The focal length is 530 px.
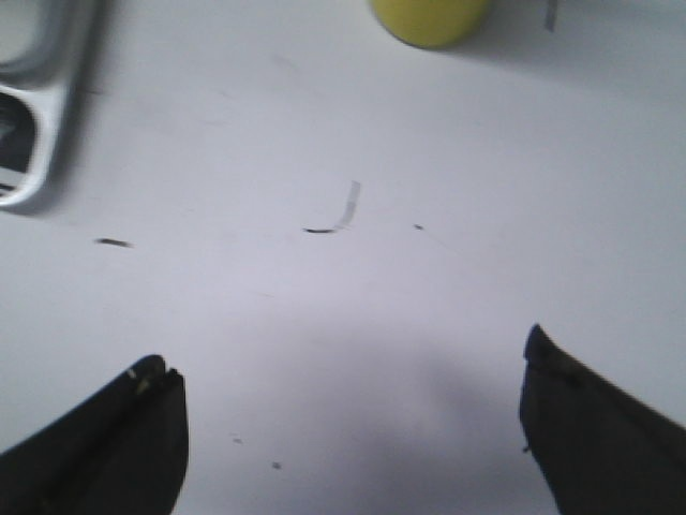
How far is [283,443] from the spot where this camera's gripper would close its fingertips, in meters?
0.146

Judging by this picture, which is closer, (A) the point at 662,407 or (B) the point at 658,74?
(A) the point at 662,407

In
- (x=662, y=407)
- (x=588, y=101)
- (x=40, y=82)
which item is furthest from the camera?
(x=588, y=101)

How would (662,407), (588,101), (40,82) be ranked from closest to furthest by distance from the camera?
1. (40,82)
2. (662,407)
3. (588,101)

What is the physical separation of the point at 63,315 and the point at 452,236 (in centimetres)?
19.0

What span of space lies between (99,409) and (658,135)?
296 mm

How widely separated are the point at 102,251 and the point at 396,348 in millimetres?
148

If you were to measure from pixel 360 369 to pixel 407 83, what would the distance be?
5.83 inches

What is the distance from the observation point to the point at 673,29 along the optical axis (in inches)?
11.46

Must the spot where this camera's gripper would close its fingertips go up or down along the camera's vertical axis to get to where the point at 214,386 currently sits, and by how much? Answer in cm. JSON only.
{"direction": "down", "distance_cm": 3.5}

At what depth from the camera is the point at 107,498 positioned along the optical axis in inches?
3.33

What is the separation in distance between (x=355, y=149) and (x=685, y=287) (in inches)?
7.14

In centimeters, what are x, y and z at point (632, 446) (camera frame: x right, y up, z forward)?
(4.2, -2.9, 7.6)

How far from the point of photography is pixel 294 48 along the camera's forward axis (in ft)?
0.899

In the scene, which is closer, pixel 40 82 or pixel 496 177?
pixel 40 82

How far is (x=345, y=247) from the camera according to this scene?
0.262 m

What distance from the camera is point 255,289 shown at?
10.08 inches

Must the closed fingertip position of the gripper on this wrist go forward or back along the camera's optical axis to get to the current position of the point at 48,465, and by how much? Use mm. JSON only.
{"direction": "back", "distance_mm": 44}

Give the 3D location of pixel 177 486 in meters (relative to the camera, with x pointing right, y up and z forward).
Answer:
(-0.035, -0.052, 0.115)

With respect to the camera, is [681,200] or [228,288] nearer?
[228,288]

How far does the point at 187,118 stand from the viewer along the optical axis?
26.5cm

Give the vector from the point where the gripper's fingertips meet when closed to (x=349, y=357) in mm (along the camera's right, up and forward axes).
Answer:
(2, -22, 138)

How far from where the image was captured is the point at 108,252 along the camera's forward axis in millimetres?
254

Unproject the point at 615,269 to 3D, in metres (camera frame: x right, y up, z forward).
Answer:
(0.139, -0.013, 0.269)

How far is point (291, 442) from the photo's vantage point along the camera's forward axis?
24.7cm

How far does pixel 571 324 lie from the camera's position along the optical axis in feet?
0.863

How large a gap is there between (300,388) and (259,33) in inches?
7.08
